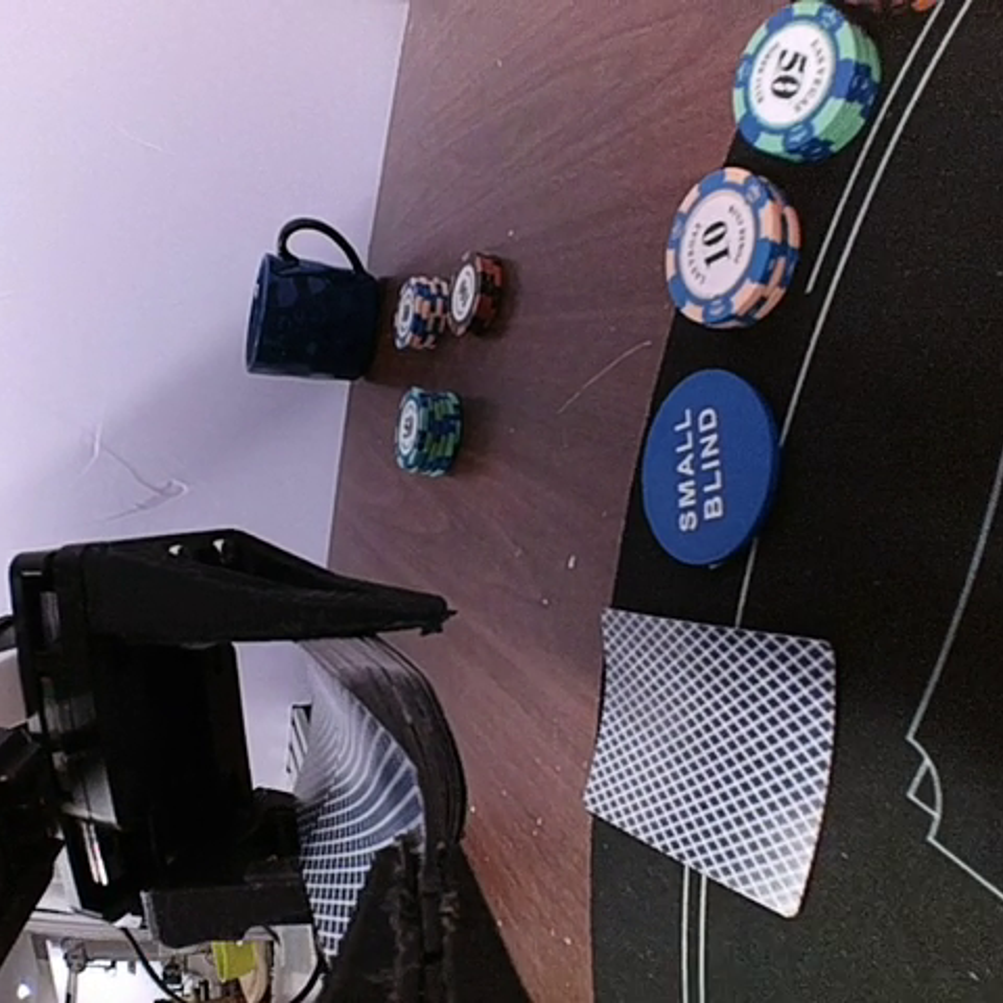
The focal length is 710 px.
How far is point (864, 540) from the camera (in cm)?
12.0
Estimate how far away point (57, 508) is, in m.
0.584
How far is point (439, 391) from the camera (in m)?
0.346
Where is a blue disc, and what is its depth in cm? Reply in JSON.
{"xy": [709, 454], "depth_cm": 16.3}
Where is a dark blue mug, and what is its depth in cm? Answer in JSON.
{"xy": [314, 312], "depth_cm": 47.5}
